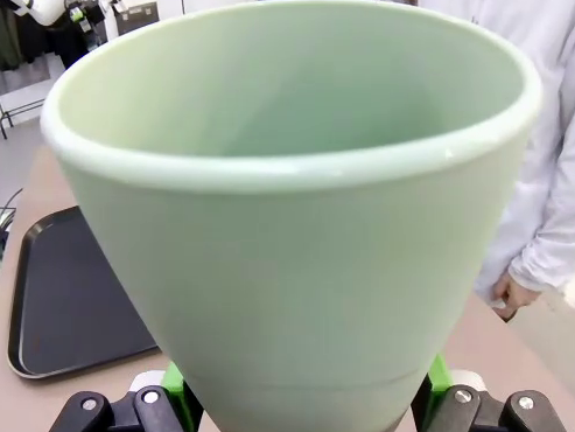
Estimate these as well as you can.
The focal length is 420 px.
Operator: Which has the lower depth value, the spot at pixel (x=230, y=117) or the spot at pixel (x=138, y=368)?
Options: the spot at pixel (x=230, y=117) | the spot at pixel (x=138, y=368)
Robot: the spot at pixel (x=230, y=117)
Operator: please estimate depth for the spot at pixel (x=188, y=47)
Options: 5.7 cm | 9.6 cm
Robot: 9.6 cm
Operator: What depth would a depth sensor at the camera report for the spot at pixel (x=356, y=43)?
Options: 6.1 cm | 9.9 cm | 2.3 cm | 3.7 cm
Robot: 9.9 cm
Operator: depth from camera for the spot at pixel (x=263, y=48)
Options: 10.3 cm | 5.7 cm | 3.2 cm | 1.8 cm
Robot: 10.3 cm
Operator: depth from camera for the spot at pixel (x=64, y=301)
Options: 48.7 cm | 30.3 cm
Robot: 48.7 cm
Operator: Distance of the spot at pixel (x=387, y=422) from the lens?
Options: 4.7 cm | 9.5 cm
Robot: 9.5 cm
